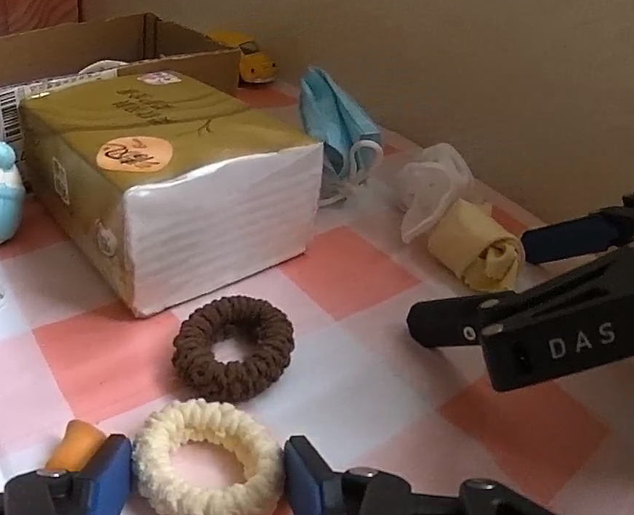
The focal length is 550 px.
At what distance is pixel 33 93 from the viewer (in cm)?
25.2

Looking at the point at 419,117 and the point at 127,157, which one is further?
the point at 419,117

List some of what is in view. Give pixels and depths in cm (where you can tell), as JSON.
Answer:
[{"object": "tissue pack", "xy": [172, 180], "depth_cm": 18.8}, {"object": "checked tablecloth", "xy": [362, 282], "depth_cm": 25.2}, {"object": "cream scrunchie", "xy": [209, 472], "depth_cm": 14.6}, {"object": "brown scrunchie", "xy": [234, 348]}]

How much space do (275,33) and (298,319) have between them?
0.370 m

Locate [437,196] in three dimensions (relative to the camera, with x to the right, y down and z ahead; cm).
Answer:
(6.0, -3.1, 26.4)

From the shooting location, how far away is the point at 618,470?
17.7 centimetres

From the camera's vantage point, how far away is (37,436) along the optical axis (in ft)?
0.505

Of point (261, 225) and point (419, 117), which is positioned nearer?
point (261, 225)

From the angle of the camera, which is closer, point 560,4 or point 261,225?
point 261,225

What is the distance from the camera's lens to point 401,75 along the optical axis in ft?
1.350

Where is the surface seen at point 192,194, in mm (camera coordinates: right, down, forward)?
(-45, -23, 196)

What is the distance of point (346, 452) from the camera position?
0.563 ft

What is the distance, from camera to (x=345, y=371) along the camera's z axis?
0.665 ft

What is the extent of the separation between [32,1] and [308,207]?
76.7 centimetres

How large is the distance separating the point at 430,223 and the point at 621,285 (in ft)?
0.413

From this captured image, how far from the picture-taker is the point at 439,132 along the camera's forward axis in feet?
1.317

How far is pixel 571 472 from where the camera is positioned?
0.175 m

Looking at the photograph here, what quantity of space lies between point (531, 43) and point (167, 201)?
0.270 metres
